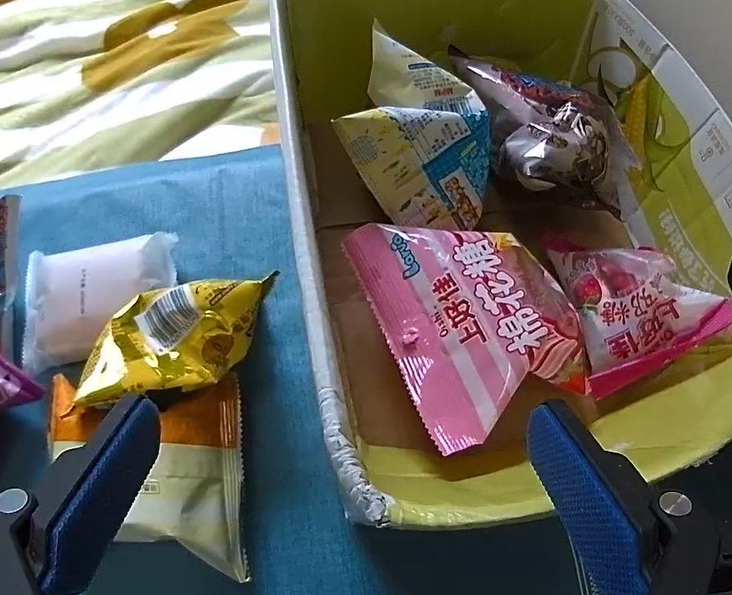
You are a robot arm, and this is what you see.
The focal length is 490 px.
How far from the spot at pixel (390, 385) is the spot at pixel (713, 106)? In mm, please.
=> ~262mm
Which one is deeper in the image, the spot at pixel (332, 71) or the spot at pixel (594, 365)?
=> The more distant is the spot at pixel (332, 71).
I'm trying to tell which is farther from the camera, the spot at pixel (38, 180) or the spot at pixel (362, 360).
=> That would be the spot at pixel (38, 180).
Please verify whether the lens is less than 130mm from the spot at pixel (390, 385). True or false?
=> false
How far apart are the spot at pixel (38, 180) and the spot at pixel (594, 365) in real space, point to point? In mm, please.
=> Close to 647mm.
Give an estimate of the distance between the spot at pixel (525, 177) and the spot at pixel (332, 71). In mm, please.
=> About 143mm apart.
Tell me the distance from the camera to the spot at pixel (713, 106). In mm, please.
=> 226mm from the camera.
